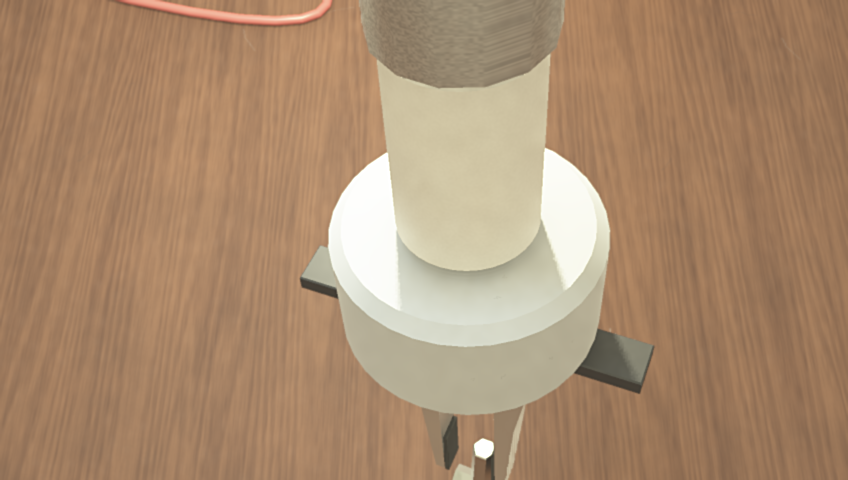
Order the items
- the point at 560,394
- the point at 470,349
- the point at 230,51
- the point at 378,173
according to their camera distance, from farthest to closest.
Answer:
the point at 230,51 → the point at 560,394 → the point at 378,173 → the point at 470,349

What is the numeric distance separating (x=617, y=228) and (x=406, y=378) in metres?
0.374

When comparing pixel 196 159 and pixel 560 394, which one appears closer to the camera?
pixel 560 394

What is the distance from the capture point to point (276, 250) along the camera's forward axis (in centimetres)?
61.4

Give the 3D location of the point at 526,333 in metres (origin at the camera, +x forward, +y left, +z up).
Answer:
(0.257, -0.027, -0.024)

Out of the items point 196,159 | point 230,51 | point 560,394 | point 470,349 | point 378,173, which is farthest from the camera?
point 230,51

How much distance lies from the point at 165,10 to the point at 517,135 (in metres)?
0.528

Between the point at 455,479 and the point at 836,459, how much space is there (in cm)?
27.2

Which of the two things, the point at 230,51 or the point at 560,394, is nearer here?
the point at 560,394

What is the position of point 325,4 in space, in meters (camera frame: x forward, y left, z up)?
(0.699, 0.069, 0.166)

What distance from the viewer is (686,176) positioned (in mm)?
645

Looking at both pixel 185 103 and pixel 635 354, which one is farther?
pixel 185 103

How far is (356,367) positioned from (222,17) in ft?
0.905

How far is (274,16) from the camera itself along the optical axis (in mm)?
701

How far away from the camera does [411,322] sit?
0.258 metres

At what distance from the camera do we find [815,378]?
0.581 m

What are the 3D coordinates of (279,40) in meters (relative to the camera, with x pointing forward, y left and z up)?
(0.691, 0.101, 0.139)

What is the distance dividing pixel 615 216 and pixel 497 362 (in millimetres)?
384

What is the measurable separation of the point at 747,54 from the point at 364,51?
267 mm

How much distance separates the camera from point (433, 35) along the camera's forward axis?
20.1 cm

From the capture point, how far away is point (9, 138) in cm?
64.9

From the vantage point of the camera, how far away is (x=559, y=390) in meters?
0.575

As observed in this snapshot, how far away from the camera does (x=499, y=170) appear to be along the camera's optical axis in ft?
0.774
